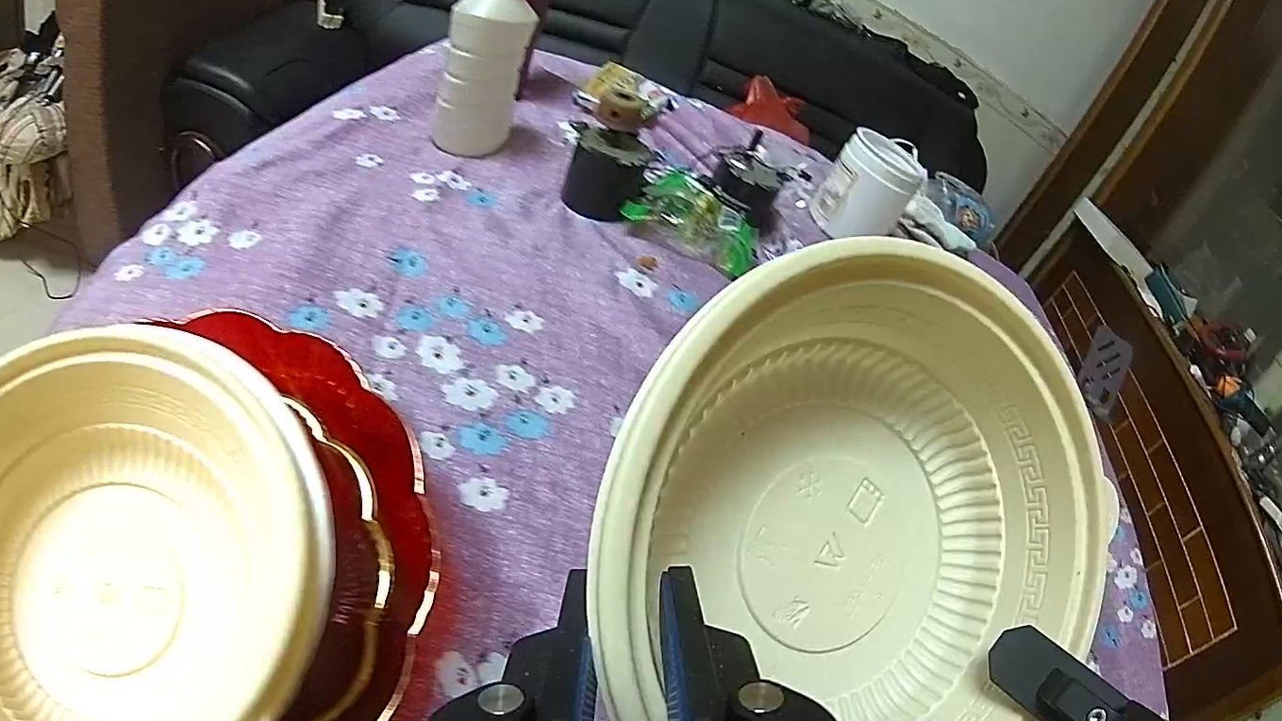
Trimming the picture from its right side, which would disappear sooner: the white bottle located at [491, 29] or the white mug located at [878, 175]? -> the white mug
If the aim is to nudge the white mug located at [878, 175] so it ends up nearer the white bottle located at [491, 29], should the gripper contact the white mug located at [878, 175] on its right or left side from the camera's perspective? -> right
